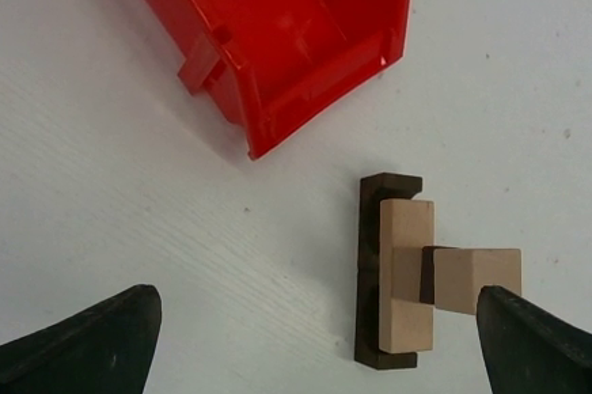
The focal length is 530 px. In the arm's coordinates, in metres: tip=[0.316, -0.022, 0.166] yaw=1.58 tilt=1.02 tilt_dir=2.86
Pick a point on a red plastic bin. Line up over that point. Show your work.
Red plastic bin: pixel (281, 0)
Going straight down, the gripper lands at: (195, 308)
Error right in the picture: about 0.045 m
Error up in the picture: about 0.192 m
Picture right, in the arm's axes = (cos(yaw), sin(yaw)) = (cos(1.58), sin(1.58)) = (-0.009, 1.000)
Picture up, in the arm's axes = (-sin(yaw), cos(yaw)) = (-1.000, -0.009)
Move = error right * picture right + error up * picture up = 0.045 * (-0.009, 1.000) + 0.192 * (-1.000, -0.009) = (-0.192, 0.043) m
New position = tip + move = (0.316, -0.022) + (-0.192, 0.043) = (0.124, 0.021) m
Length of the move = sqrt((-0.192)^2 + 0.043^2) = 0.197 m
Lined up before moving (within 0.02 m)? 0.197 >= 0.02, so no
